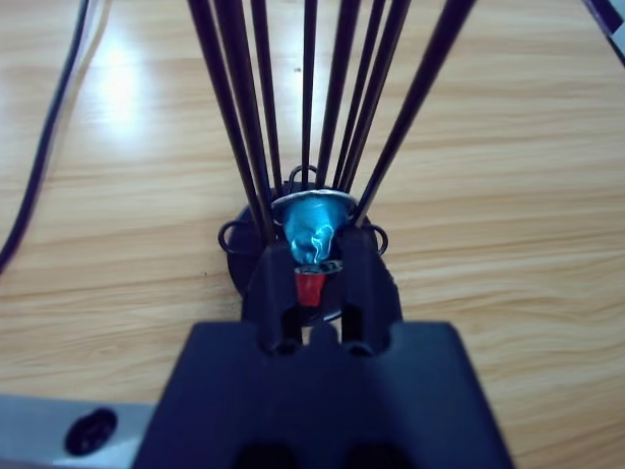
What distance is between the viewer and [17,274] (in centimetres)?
20.9

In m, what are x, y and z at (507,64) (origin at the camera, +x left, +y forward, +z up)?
(-0.204, 0.315, 0.177)

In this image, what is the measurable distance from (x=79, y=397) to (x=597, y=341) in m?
0.36

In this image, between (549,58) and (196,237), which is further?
(549,58)

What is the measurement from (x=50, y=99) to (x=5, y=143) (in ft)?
0.17

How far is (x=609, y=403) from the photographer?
0.20m

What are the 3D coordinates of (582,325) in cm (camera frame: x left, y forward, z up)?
(-20.5, 21.6, -6.8)

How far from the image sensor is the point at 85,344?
0.19m

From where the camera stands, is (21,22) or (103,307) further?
(21,22)

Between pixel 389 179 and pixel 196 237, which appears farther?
pixel 389 179

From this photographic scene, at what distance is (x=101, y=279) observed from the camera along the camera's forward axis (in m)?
0.21

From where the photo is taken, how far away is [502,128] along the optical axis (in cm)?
28.2

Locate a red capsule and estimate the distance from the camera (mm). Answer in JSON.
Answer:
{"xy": [308, 288], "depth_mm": 175}

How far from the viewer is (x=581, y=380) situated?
0.20 m

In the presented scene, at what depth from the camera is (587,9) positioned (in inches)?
14.54

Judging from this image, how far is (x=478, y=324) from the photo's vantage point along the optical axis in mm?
213

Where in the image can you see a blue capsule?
(315, 226)

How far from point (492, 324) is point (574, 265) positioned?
0.09 metres

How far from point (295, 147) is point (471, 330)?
19.9 centimetres

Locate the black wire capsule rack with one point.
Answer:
(307,115)
